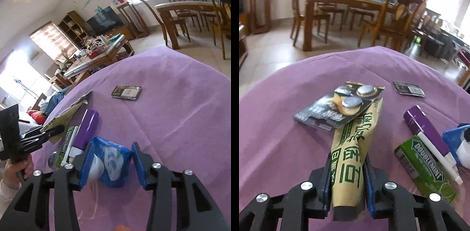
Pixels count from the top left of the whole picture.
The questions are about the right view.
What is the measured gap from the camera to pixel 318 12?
1687mm

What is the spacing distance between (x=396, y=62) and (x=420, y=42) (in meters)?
3.042

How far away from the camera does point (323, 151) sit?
0.404 ft

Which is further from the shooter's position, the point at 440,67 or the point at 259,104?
the point at 440,67

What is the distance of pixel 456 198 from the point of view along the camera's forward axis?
0.116m

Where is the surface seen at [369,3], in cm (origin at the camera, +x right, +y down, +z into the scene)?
(20.3, -132.7, 134.8)

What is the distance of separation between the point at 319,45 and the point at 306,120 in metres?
1.994

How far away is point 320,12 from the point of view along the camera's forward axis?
1725 millimetres

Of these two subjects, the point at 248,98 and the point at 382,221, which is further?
the point at 248,98

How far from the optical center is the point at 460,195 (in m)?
0.120

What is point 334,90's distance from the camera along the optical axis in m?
0.171

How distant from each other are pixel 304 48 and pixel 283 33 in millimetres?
854

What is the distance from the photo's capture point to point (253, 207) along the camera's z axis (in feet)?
0.157

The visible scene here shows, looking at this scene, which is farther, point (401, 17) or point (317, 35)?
point (317, 35)

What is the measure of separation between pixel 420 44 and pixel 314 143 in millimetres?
3189

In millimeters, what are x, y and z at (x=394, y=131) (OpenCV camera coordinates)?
(45, 17, 158)

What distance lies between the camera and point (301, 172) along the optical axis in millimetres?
106
